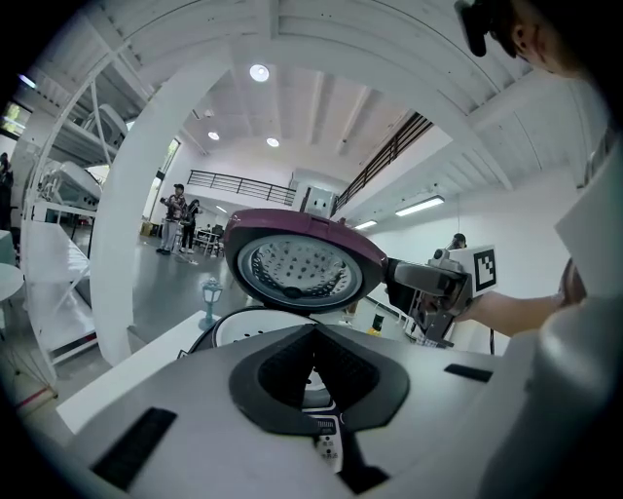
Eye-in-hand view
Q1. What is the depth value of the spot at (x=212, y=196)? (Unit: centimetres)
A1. Close to 586.0 centimetres.

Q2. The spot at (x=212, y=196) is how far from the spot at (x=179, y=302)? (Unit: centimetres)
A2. I get 623.6 centimetres.

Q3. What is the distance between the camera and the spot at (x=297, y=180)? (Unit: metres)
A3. 6.920 metres.

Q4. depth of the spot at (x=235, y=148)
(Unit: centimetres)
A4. Somewhere near 591.2 centimetres.

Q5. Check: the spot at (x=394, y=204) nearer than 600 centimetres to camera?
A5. Yes

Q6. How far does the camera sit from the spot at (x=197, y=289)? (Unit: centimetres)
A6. I'd say 186.1 centimetres.

